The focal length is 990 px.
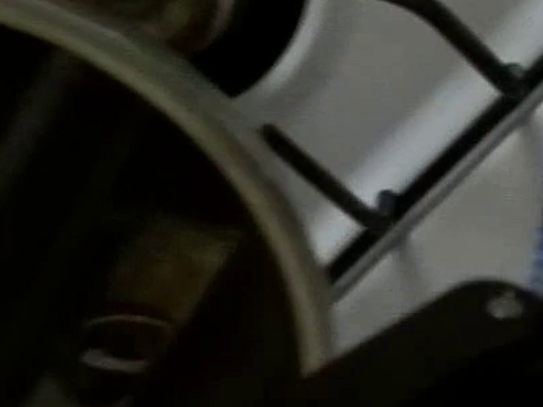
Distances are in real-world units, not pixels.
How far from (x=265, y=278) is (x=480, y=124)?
94 mm

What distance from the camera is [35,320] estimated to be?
9.24 inches

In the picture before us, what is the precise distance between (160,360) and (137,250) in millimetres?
36

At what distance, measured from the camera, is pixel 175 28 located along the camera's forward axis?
1.023 ft

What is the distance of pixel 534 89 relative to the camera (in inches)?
11.73

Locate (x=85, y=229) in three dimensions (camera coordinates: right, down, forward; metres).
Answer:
(-0.039, 0.005, 0.228)

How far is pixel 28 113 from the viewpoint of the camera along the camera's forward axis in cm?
21.5

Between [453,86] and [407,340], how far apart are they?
0.216 m

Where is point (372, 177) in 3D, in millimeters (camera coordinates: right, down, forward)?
(34, -9, 333)

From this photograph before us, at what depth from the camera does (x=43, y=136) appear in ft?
0.710

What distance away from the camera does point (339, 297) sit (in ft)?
1.092

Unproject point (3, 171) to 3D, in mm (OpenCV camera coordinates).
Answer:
(-54, -7, 219)

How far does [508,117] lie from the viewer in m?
0.303

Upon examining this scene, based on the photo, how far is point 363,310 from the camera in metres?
0.335

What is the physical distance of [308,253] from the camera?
0.656 ft

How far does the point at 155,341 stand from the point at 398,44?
12.6 centimetres
